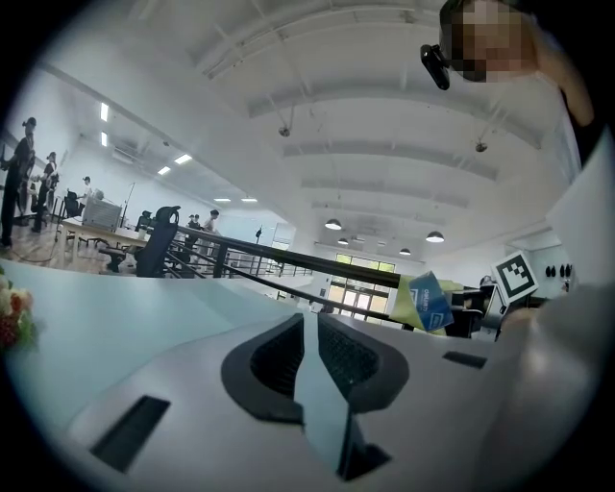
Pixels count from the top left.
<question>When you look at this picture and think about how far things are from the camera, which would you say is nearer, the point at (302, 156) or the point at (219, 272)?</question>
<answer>point at (219, 272)</answer>
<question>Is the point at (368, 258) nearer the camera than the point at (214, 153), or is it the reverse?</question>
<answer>point at (214, 153)</answer>
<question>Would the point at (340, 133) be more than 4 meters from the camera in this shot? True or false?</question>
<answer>false</answer>
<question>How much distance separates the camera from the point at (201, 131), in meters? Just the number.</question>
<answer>1.65</answer>
